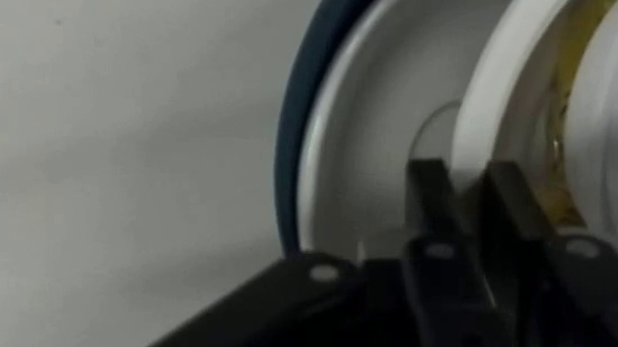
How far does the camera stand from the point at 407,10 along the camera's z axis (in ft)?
0.674

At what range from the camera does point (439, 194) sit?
15.1cm

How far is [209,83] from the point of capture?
0.793 feet

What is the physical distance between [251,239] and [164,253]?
0.028 m

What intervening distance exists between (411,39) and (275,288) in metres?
0.112

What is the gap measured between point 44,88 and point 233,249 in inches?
3.04

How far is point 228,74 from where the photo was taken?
241 millimetres

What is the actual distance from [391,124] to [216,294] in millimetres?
90

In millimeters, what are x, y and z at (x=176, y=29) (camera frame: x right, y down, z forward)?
(-38, -41, 233)

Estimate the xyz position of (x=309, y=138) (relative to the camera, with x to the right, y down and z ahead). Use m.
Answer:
(0.000, -0.009, 0.199)

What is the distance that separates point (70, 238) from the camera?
0.846ft

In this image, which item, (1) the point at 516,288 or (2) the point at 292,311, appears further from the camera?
(1) the point at 516,288

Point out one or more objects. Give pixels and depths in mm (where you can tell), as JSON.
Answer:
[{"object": "pale dish", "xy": [360, 117]}, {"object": "white bowl", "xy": [493, 96], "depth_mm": 163}]

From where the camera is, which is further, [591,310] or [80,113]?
[80,113]

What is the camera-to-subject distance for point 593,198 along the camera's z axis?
0.183 meters

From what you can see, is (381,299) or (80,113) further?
(80,113)

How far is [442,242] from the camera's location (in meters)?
0.130

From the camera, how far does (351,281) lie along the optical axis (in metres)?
0.121
